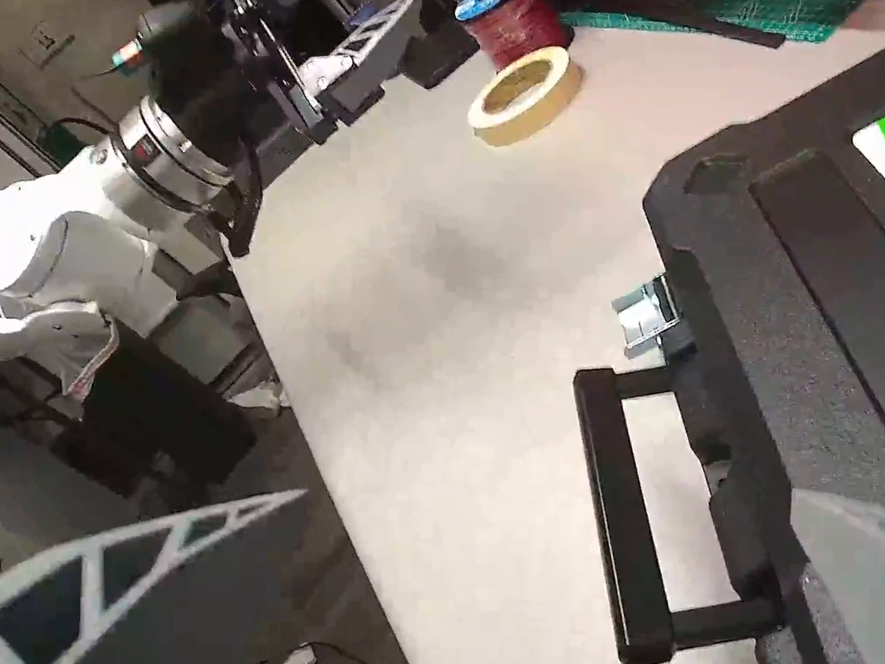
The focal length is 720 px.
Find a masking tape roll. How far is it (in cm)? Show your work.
Location: (520, 115)
Edge pixels: (475, 135), (570, 61)
Size in pixels = √((570 − 475)² + (135 − 61)²) = 120 px
Physical size ≈ 11.1 cm
Depth = focal length × physical size ÷ size in pixels = 720 × 11.1 ÷ 120 = 66.6 cm
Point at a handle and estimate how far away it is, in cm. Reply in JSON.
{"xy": [650, 632], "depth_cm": 20.6}
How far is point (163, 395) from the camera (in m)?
2.24
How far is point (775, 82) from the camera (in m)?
0.50
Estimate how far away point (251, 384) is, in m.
2.62
